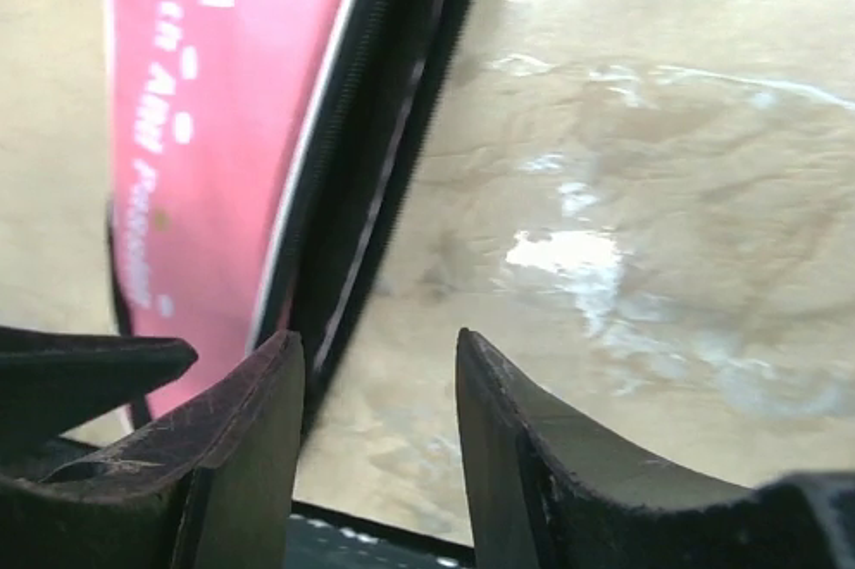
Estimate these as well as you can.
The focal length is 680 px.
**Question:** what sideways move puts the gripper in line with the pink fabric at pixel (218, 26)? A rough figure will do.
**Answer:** left 5 centimetres

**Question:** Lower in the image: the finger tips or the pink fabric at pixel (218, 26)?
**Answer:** the finger tips

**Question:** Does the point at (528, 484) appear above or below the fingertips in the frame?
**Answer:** below

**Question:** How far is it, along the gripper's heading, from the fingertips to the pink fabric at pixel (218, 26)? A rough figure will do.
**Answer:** 12 centimetres

